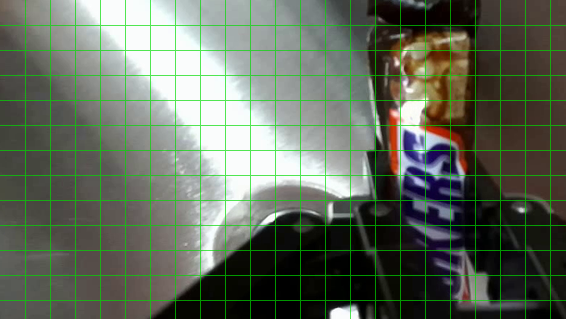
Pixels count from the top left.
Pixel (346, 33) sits 6.9 inches from the camera.
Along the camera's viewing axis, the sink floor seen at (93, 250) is 9.1 inches out.
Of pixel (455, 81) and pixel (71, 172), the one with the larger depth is pixel (71, 172).
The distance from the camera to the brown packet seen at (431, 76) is 5.3 inches.
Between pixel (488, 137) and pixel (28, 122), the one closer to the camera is pixel (488, 137).
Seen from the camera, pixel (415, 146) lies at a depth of 5.6 inches.
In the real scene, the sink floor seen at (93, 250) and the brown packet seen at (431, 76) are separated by 6.4 inches, point to point.
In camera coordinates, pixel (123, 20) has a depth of 7.4 inches.
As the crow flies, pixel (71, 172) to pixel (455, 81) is 6.1 inches.
